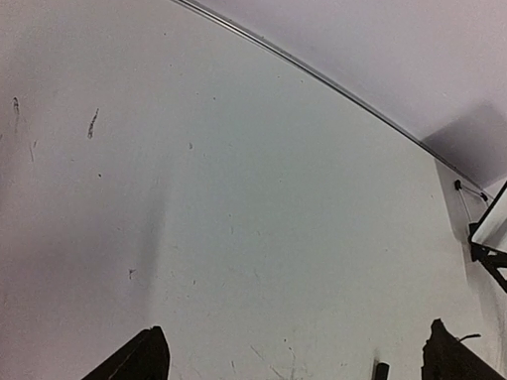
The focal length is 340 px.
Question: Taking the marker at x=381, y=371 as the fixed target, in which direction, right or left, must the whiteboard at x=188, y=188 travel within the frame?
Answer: Right

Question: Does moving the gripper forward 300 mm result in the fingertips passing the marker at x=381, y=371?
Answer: Yes

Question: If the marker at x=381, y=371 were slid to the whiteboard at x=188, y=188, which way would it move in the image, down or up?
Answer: Up

